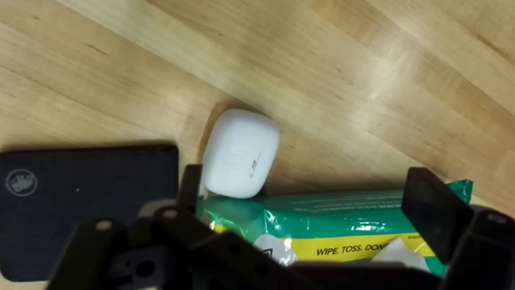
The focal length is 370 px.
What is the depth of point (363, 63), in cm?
28.2
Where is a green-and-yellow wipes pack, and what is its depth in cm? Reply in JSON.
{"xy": [319, 228], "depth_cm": 26.3}
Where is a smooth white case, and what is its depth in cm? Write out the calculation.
Position in the image: (241, 155)
Edges: (225, 196), (253, 112)
Span in the image = √((253 − 225)² + (196 − 112)²) = 89 px
Actual span ≈ 6.2 cm
Distance = focal length × actual span / span in the image = 370 × 6.2 / 89 = 25.8 cm
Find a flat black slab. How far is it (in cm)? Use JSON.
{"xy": [82, 207], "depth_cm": 25.0}
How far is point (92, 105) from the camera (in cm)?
24.5
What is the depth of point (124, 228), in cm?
11.5
